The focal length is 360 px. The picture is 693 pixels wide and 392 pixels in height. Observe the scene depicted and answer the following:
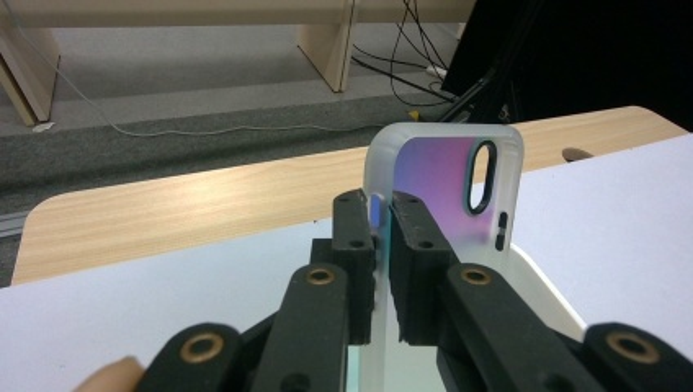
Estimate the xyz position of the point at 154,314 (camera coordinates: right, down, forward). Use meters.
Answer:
(-0.113, 0.070, 0.208)

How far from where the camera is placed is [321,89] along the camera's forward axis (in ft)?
5.633

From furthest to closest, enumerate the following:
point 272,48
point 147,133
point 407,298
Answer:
point 272,48
point 147,133
point 407,298

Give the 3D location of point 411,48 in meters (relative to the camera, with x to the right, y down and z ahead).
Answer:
(0.380, -0.860, 2.058)

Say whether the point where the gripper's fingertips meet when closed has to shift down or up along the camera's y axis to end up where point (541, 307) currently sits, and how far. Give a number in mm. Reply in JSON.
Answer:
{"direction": "down", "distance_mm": 34}

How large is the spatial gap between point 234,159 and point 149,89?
1.920 ft

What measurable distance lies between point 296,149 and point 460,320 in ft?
4.436

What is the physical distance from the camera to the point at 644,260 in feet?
0.985

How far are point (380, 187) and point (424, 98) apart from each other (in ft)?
5.833

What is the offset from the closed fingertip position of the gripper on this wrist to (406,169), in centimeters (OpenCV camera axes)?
(1.3, -1.8, 2.1)

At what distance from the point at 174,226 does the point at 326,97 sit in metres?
1.474

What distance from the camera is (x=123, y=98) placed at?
1441 millimetres

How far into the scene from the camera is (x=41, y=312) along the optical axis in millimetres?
199

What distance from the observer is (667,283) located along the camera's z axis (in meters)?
0.286

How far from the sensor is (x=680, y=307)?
271mm

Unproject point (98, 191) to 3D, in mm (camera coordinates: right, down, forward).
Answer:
(-205, -3, 292)

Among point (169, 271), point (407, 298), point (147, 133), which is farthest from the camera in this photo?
point (147, 133)

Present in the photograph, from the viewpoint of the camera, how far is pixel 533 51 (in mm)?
1275

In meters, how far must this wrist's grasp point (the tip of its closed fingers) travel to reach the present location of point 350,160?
0.257

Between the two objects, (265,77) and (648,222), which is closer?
(648,222)

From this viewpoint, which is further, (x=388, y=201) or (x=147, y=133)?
(x=147, y=133)

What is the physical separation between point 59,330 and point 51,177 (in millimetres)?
1223

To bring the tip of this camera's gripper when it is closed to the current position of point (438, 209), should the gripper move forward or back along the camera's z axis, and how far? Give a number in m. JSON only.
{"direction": "forward", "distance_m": 0.033}

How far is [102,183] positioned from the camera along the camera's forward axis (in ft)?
3.725

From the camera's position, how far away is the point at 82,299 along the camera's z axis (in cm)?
20.8

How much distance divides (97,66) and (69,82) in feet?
0.700

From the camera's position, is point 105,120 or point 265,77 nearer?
point 105,120
